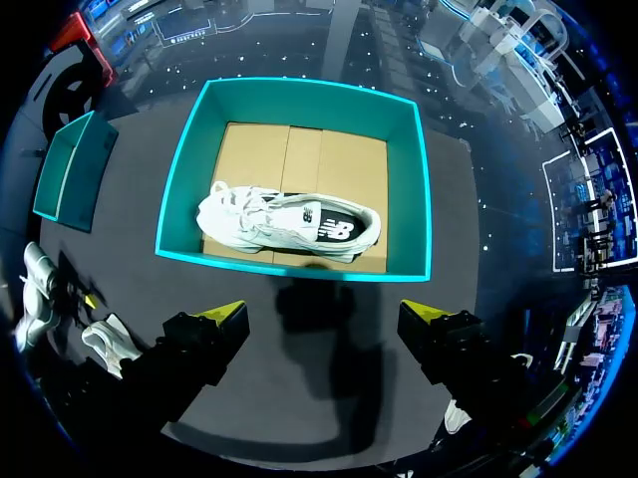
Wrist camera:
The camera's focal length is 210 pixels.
The camera sees the shoebox seen at 299,86 at a depth of 29 centimetres.
Between point 391,300 and the white shoe seen at 284,224, the one closer to the camera is the white shoe seen at 284,224.
The camera sees point 233,207 at a depth of 29 centimetres.
Of point 309,96 and point 380,288, the one with the larger depth is point 380,288.
Measured point to point, the shoebox seen at 299,86 and the white shoe seen at 284,224 are 23 centimetres apart.
